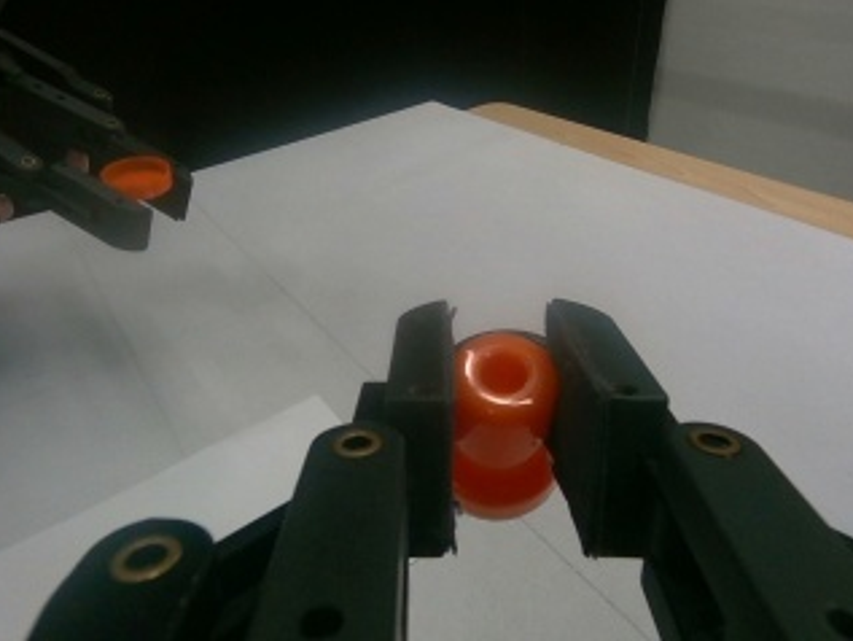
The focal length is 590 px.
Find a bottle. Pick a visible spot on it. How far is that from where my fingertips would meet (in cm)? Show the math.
Where the fingertips would meet: pixel (494, 351), depth ~ 11.2 cm
Bottle: pixel (501, 424), depth ~ 8.9 cm
Ahead = object depth - fingertip depth = 8.9 - 11.2 = -2.3 cm
Right of the fingertips ~ -0.1 cm
Down from the fingertips ~ 1.0 cm
Straight-line distance = sqrt(ahead**2 + right**2 + down**2) = sqrt((-2.3)**2 + (-0.1)**2 + 1.0**2) = 2.5 cm
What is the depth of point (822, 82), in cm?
140.6
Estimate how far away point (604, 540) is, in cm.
7.7
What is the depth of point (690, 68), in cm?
158.4
